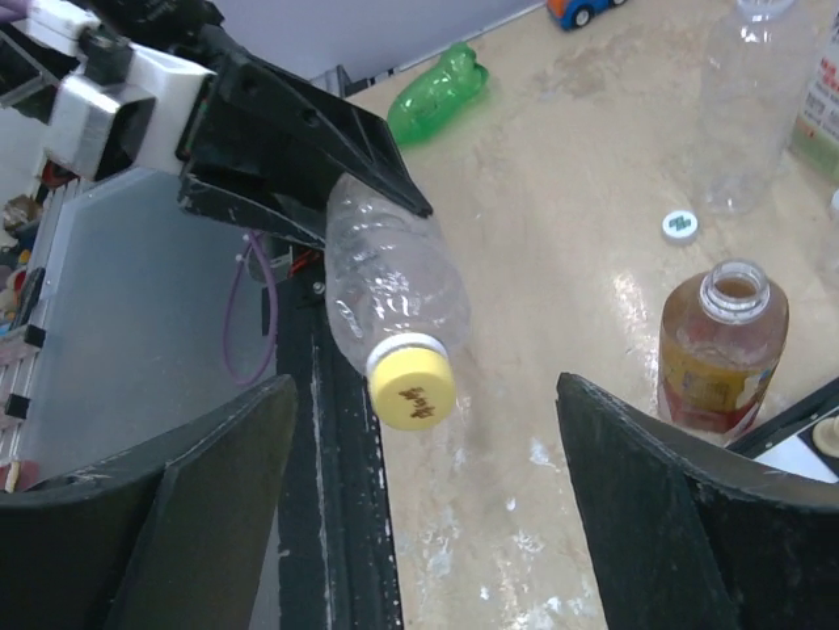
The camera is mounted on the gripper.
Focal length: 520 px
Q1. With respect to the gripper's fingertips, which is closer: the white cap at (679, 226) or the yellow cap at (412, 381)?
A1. the yellow cap

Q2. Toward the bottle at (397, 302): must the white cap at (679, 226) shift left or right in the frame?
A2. left

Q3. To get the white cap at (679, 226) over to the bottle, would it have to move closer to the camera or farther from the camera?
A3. closer

